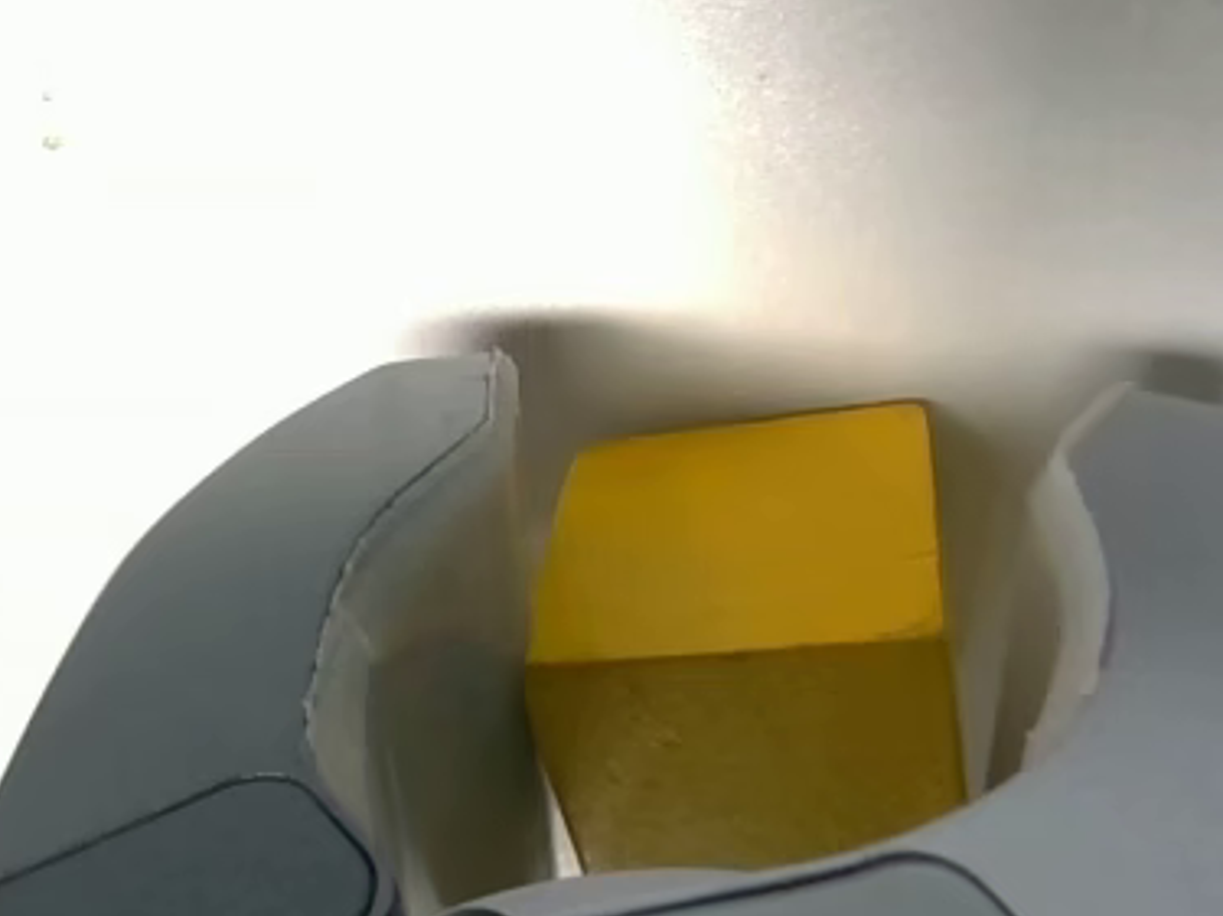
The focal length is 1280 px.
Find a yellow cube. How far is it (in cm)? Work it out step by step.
Location: (738, 673)
Edges: (531, 664), (943, 623)
Apparent span = √((943 - 531)² + (664 - 623)²) = 414 px
Physical span ≈ 3.7 cm
Distance from the camera = focal length × physical span / apparent span = 1280 × 3.7 / 414 = 11.4 cm
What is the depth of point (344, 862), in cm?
7.0
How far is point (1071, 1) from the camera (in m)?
0.12
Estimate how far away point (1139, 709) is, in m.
0.07
